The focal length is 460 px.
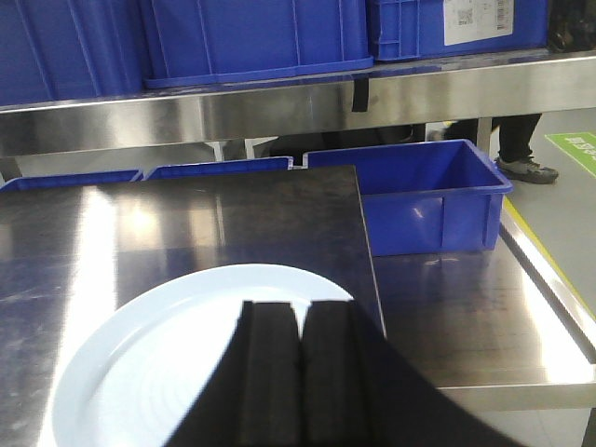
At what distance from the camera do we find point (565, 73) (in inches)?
20.15

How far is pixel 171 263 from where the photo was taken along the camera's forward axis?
0.414 metres

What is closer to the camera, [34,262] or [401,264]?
[34,262]

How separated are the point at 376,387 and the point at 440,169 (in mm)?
1215

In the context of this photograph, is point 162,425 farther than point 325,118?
No

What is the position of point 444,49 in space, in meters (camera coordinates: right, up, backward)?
(0.221, 0.240, -0.702)

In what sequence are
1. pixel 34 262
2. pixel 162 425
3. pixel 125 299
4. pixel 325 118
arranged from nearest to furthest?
1. pixel 162 425
2. pixel 125 299
3. pixel 34 262
4. pixel 325 118

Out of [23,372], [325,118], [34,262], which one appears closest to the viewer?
[23,372]

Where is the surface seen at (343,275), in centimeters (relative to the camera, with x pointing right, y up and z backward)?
(3.6, -5.3, -37.0)

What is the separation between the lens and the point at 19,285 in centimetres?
40.9

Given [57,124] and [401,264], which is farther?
[401,264]

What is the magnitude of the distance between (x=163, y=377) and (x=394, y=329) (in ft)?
2.254

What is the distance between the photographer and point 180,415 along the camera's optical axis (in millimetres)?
256

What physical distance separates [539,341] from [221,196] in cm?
63.7

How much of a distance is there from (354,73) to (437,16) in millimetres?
146

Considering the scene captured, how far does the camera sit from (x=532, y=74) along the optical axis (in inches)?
20.31

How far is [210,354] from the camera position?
296mm

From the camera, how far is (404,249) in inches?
43.78

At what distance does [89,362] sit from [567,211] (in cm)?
198.4

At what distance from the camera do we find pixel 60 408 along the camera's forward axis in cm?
25.4

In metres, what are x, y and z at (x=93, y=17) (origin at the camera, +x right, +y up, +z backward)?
(-0.273, 0.256, -0.623)

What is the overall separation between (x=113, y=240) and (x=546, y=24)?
66.7 cm

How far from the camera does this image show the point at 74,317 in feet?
1.167
